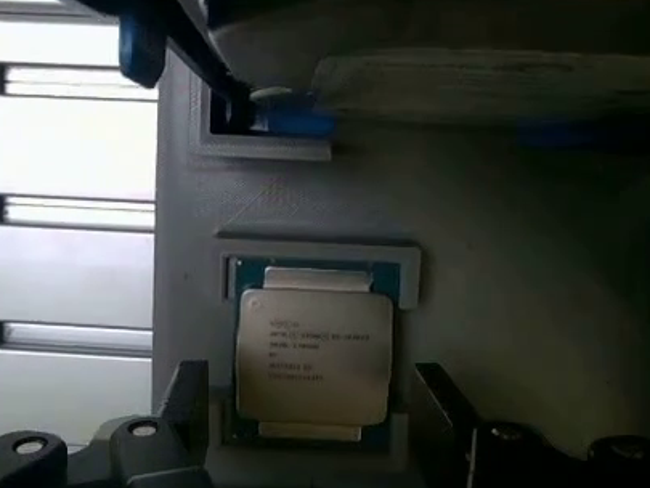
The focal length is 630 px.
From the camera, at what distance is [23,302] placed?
0.187 meters

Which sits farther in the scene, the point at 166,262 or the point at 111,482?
the point at 166,262

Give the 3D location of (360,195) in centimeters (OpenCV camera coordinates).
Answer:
(1.0, -1.4, 18.2)

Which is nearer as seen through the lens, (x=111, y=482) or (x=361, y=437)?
(x=111, y=482)

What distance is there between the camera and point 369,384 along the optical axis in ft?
0.578

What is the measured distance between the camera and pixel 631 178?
186 mm

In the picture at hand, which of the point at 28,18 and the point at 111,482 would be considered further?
the point at 28,18

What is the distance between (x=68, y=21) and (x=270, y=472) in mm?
146

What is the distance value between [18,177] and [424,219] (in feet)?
0.397

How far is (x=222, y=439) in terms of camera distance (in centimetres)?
18.1

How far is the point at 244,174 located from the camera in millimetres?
179

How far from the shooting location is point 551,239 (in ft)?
0.617

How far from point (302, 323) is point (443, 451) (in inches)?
2.35

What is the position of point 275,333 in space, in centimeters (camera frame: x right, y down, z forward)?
(-1.4, 2.4, 17.2)

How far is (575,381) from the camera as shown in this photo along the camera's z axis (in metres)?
0.196

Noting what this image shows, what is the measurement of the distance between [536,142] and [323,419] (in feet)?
0.317

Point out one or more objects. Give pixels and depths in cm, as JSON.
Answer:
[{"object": "cpu", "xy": [313, 353], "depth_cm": 17.4}]

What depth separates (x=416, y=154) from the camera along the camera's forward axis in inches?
7.15
